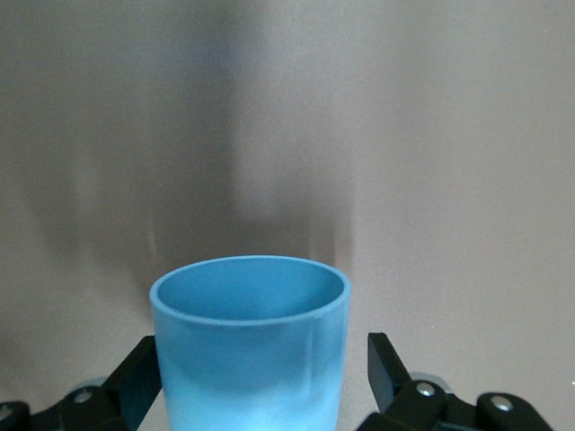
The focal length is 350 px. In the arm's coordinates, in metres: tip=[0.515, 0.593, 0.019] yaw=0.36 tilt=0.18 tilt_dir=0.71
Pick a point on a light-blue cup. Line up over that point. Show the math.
Light-blue cup: at (252, 327)
Going straight down, the gripper lands at: (266, 343)
Error right in the image ≈ -0.010 m
Error up in the image ≈ 0.028 m
Image right, in the arm's axes = (cos(yaw), sin(yaw)) = (cos(0.36), sin(0.36)) = (0.936, 0.352)
Image up, in the arm's axes = (-sin(yaw), cos(yaw)) = (-0.352, 0.936)
Move = error right * image right + error up * image up = -0.010 * (0.936, 0.352) + 0.028 * (-0.352, 0.936) = (-0.019, 0.023) m
New position = tip + move = (0.515, 0.593) + (-0.019, 0.023) = (0.496, 0.616) m
Length of the move = sqrt((-0.019)^2 + 0.023^2) = 0.030 m
Lined up to begin with (within 0.02 m)? 0.030 >= 0.02, so no
